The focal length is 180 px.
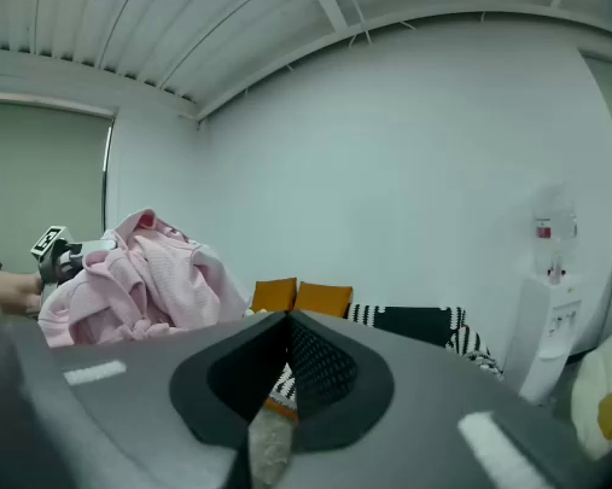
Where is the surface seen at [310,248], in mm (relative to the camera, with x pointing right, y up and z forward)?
(44, -33, 1656)

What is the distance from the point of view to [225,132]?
6.533 feet

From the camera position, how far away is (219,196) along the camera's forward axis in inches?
84.46

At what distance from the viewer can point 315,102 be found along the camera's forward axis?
1433mm

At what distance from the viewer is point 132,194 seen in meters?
1.524

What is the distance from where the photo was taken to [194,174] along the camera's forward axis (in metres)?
2.192

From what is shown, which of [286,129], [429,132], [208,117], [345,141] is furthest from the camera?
[208,117]

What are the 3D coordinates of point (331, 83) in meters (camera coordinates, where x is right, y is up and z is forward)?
(0.272, 1.479, 1.330)

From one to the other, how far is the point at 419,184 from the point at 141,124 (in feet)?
10.133

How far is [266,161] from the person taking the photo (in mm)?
1770

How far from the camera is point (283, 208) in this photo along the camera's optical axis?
68.49 inches

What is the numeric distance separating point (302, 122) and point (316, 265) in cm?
136.2

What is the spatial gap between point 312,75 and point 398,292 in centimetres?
215.2

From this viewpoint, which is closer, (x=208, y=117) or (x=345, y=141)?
(x=345, y=141)

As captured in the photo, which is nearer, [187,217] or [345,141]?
[345,141]

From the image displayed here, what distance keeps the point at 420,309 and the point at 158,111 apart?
3643 millimetres

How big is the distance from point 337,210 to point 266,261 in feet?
2.985

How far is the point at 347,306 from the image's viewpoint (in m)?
1.466

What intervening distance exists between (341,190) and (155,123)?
251.6 cm

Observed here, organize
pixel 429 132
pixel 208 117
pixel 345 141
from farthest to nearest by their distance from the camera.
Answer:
1. pixel 208 117
2. pixel 345 141
3. pixel 429 132

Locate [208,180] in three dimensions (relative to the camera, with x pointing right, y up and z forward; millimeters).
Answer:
(-1356, 878, 2222)

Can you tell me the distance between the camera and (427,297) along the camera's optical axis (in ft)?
4.134

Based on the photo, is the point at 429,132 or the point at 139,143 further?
the point at 139,143
